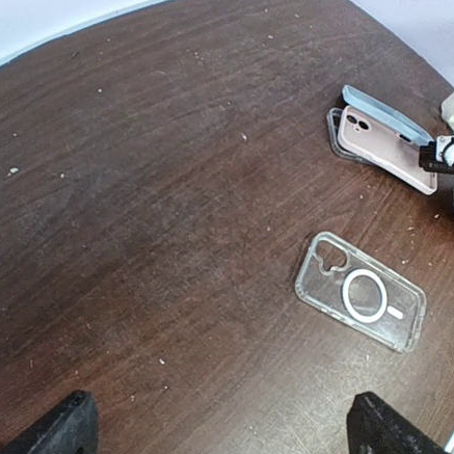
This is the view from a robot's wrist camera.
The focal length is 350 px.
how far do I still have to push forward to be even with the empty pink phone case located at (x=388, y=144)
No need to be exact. ~36 cm
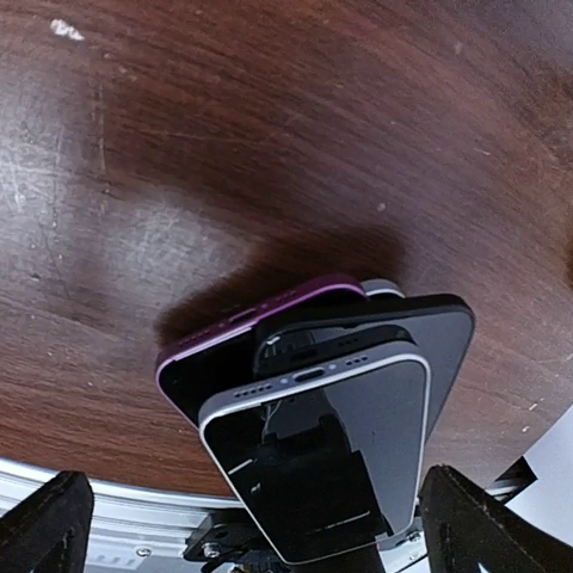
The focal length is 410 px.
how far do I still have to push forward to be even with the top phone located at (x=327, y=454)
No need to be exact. ~3 cm
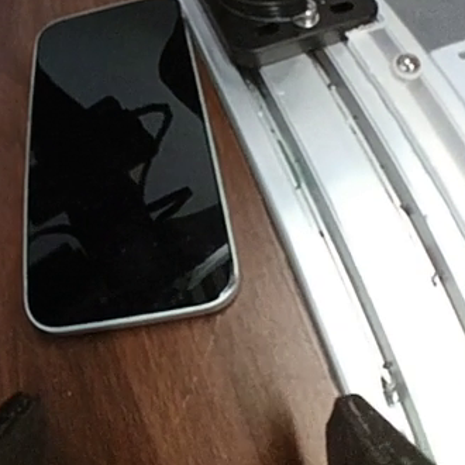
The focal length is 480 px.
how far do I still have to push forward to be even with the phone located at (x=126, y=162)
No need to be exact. ~10 cm
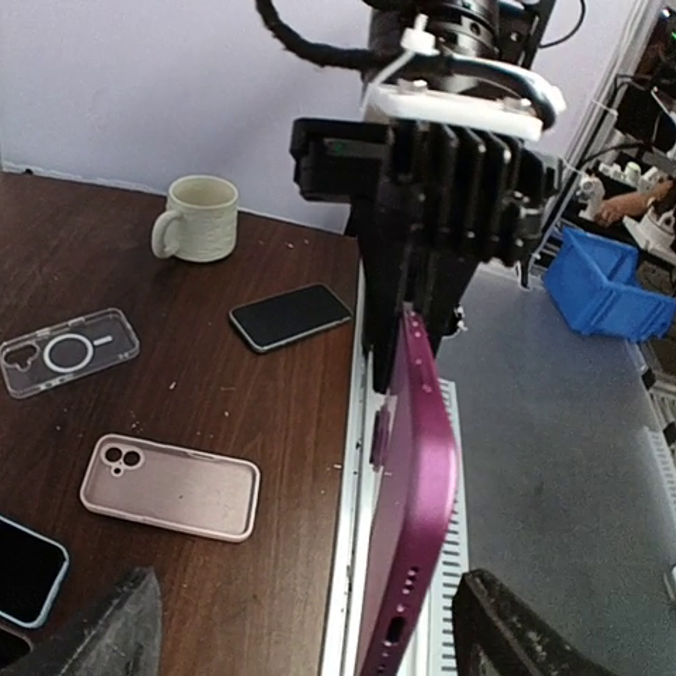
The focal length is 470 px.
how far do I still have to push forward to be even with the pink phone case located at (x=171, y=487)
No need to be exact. ~24 cm
